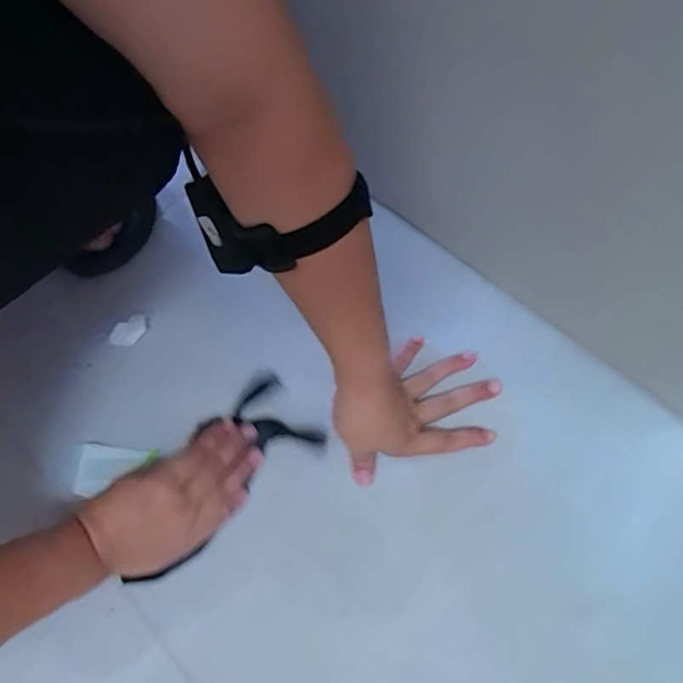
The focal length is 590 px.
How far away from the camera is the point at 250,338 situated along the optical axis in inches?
21.80

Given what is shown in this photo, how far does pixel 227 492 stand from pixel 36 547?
136 mm

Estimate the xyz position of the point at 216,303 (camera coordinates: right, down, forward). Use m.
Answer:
(-0.118, -0.036, 0.550)

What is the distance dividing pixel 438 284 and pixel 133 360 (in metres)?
0.297

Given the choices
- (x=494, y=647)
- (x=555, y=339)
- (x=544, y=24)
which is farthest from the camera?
(x=494, y=647)

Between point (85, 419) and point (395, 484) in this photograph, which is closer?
point (85, 419)

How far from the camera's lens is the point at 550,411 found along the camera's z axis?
1.686 feet

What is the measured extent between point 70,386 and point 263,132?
0.338 m

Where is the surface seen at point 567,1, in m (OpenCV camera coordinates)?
(0.135, -0.203, 0.349)

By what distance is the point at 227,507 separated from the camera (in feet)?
1.541

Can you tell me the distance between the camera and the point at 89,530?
429 millimetres

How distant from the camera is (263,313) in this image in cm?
54.8

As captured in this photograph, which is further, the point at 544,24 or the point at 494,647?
the point at 494,647

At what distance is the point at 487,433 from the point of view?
482 mm

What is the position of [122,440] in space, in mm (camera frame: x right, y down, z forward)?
(-194, 88, 518)

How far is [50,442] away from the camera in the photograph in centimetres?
51.0

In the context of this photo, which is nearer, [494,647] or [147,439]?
[147,439]

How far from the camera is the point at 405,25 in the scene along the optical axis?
46.0cm

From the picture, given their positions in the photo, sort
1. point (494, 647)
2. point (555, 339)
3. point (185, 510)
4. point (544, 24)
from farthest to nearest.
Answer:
point (494, 647) → point (555, 339) → point (185, 510) → point (544, 24)

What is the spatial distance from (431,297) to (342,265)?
225 millimetres

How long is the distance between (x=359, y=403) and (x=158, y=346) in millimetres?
229

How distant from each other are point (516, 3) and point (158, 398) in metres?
0.423

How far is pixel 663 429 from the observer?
47.9cm
